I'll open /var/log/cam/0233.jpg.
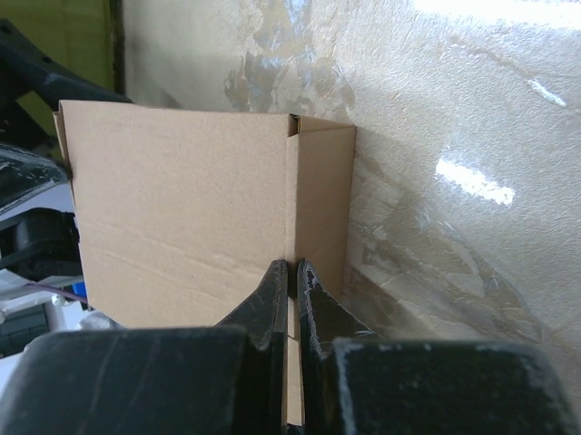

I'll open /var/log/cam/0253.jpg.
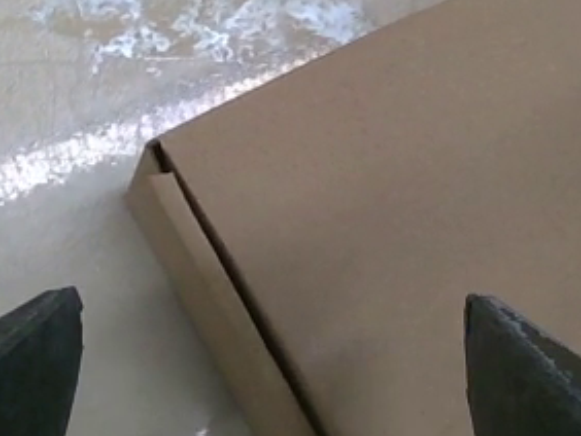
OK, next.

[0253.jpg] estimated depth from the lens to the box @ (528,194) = 20.7 centimetres.
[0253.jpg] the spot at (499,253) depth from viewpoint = 20.1 centimetres.
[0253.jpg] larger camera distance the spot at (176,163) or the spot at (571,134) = The spot at (571,134).
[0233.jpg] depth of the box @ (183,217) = 17.5 centimetres.
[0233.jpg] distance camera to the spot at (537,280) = 11.7 centimetres.
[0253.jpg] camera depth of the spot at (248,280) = 18.1 centimetres.
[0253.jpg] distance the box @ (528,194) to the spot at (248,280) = 7.8 centimetres.
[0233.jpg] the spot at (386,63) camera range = 14.7 centimetres.
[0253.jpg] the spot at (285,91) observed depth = 19.5 centimetres.
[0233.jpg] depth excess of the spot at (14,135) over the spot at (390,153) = 13.8 centimetres.
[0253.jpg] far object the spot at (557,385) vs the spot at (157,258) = The spot at (157,258).
